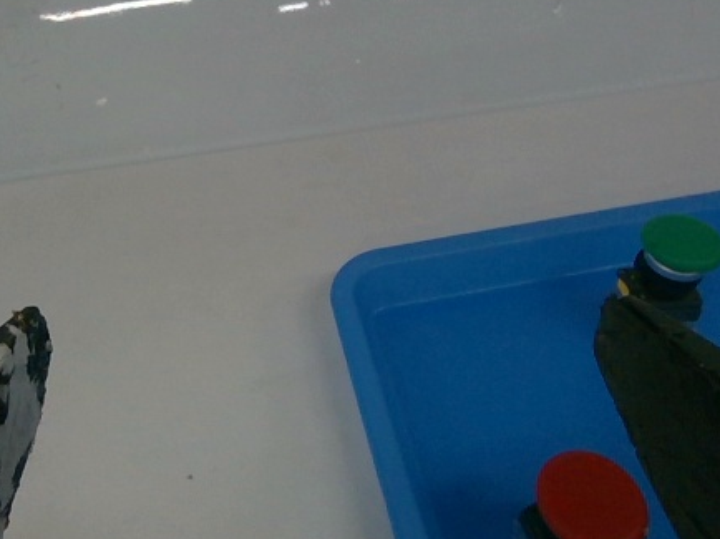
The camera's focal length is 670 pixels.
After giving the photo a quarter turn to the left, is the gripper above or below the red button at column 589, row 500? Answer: below
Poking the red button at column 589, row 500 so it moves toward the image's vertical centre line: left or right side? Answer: right
